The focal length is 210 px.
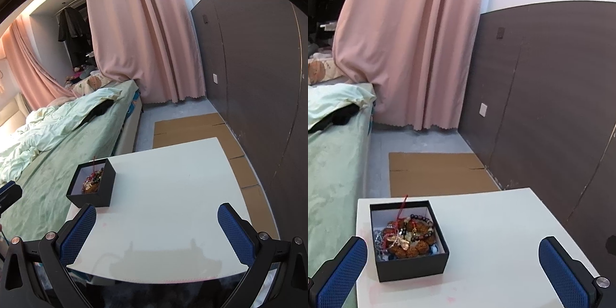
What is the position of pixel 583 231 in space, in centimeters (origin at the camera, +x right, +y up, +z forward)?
(50.5, -30.1, 69.7)

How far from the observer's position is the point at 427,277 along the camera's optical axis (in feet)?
0.89

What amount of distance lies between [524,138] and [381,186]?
2.786ft

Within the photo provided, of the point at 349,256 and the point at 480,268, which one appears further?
the point at 480,268

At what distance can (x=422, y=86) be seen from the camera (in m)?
1.59

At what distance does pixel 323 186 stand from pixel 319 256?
19.7 centimetres

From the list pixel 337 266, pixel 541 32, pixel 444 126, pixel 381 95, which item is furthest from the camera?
pixel 444 126

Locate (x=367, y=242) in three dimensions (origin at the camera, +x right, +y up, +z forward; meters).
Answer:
(-0.159, -0.147, 0.297)

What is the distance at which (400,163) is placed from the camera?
1.35m

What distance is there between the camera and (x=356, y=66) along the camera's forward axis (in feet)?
4.26

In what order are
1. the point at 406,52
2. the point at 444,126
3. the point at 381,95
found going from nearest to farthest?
the point at 406,52 < the point at 381,95 < the point at 444,126

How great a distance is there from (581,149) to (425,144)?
1214mm

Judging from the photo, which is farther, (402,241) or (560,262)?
(402,241)

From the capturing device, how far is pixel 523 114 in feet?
3.64

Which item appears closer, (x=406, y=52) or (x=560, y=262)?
(x=560, y=262)

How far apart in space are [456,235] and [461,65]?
5.134 ft

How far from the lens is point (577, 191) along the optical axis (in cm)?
75.4

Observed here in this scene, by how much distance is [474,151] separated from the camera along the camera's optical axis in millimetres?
1682

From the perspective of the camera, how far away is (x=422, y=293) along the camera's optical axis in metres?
0.24

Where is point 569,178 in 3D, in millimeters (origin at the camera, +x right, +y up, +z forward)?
(469, -95, 802)

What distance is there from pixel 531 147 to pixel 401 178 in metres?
0.78

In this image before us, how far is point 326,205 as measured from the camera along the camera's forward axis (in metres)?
0.34

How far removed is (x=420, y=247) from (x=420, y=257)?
3.1 centimetres
